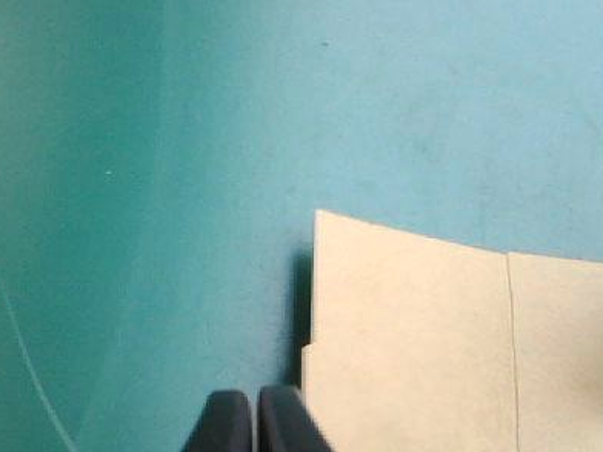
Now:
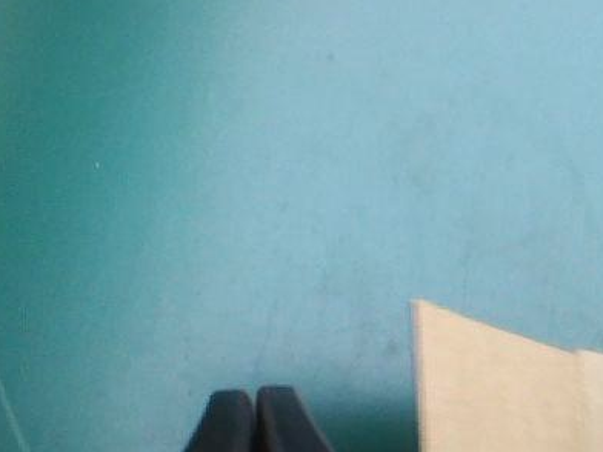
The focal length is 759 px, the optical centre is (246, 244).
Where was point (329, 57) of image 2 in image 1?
[323, 42]
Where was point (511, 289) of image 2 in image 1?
[532, 245]
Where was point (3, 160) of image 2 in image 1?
[24, 178]
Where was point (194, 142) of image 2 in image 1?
[198, 139]
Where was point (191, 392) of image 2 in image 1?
[216, 373]
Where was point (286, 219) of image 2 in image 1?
[295, 201]
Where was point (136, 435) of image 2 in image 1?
[167, 417]
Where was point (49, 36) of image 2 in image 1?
[55, 60]
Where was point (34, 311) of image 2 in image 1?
[64, 311]
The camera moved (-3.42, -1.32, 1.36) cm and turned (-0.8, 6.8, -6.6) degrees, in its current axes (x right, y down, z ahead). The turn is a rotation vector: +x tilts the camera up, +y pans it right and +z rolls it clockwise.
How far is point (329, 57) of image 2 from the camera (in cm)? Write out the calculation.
In image 1: (323, 42)
Lens distortion: small
With the camera's turn undone = (323, 42) rotated by (0.8, -6.8, 6.6) degrees = (256, 37)
Disparity in x = 256 - 329 = -73 px
Pixels from centre = 256 - 246 = 10 px
Depth = (focal length · move right - pixels from centre · move ahead) / disparity = (759 · (-3.42) - 10 · 1.36) / (-73) = (-2595.78 - 13.6) / (-73) = -2609.38 / (-73) = 35.7 cm
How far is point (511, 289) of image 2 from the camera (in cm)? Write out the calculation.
In image 1: (532, 245)
Lens distortion: small
With the camera's turn undone = (532, 245) rotated by (0.8, -6.8, 6.6) degrees = (432, 261)
Disparity in x = 432 - 511 = -79 px
Pixels from centre = 432 - 246 = 186 px
Depth = (focal length · move right - pixels from centre · move ahead) / disparity = (759 · (-3.42) - 186 · 1.36) / (-79) = (-2595.78 - 252.96) / (-79) = -2848.74 / (-79) = 36.1 cm
